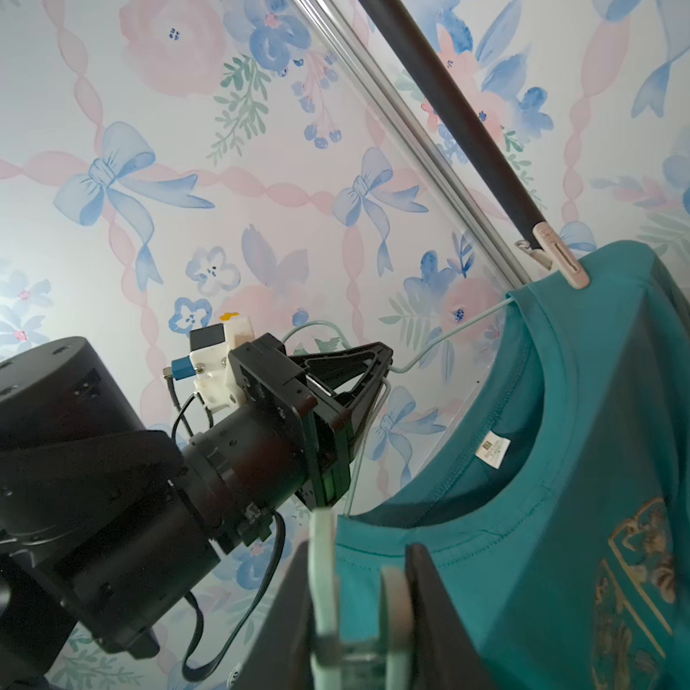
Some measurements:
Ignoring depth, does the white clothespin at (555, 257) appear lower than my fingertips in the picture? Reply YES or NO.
NO
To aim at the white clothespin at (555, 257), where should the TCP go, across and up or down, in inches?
right 5.4 inches / up 0.5 inches
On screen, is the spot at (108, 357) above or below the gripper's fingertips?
above
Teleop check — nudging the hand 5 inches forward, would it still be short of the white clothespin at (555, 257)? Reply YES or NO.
YES
